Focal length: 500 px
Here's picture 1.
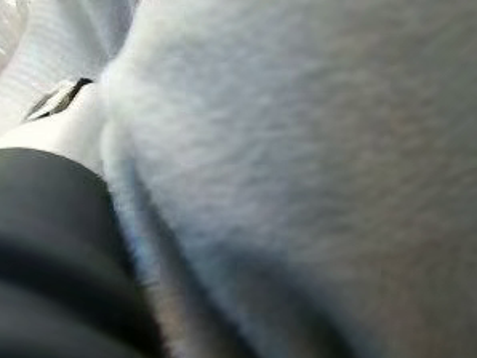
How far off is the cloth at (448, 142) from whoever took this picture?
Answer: Approximately 6.0 centimeters.
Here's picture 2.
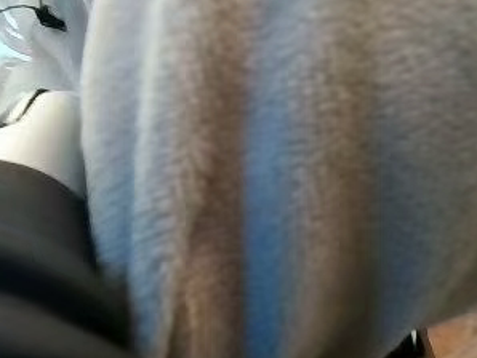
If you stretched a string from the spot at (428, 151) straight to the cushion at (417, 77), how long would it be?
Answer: Approximately 0.9 centimeters.
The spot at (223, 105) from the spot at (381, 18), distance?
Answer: Approximately 2.2 centimeters.
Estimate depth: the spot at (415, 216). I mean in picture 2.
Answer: Approximately 6.4 centimeters.
